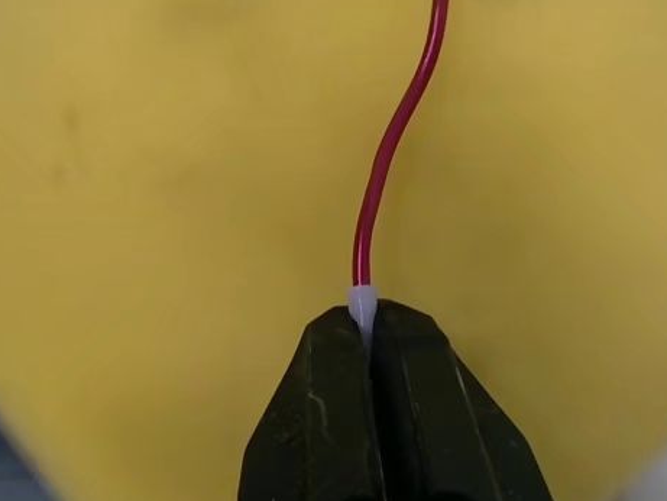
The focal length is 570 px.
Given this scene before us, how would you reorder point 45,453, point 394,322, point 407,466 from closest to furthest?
point 407,466, point 394,322, point 45,453

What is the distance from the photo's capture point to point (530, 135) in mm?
118

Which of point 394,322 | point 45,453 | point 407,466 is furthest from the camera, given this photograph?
point 45,453

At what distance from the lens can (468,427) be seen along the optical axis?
0.218ft

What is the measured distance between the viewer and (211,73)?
0.121 metres

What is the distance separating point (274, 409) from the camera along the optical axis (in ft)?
0.233

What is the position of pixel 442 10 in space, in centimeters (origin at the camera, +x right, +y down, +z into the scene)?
(2.3, -5.0, 11.9)

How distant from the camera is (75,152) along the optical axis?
12.1 centimetres

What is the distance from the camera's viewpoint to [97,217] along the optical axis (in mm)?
120

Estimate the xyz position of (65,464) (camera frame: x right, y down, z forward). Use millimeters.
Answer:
(-56, 45, 115)

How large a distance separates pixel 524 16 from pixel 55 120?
10.3 cm

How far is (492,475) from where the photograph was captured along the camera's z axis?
0.062 metres

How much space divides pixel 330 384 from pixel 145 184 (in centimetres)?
7.0

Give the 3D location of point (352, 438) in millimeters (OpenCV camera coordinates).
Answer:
(2, 22, 64)

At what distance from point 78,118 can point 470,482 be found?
0.107 meters

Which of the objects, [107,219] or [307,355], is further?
[107,219]

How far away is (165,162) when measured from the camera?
12.0cm

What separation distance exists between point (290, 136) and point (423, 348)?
59 millimetres

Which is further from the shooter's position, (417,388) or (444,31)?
(444,31)

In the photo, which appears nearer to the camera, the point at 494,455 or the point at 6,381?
the point at 494,455

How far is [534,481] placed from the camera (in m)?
0.063

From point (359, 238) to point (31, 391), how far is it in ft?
0.257
